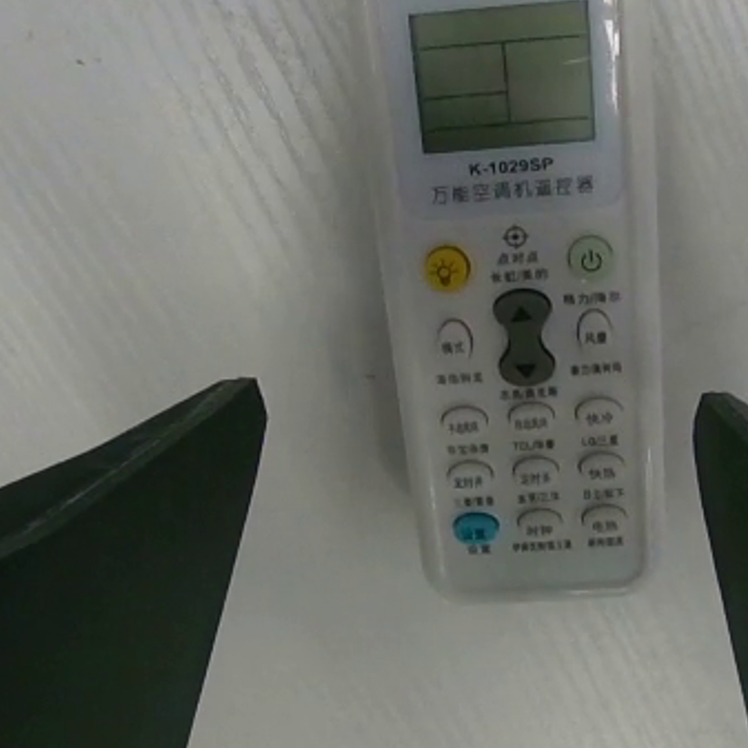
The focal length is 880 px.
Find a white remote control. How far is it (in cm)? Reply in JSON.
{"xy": [500, 12], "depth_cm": 14.0}
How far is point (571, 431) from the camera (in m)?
0.16
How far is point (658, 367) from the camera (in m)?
0.16
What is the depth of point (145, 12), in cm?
16.3
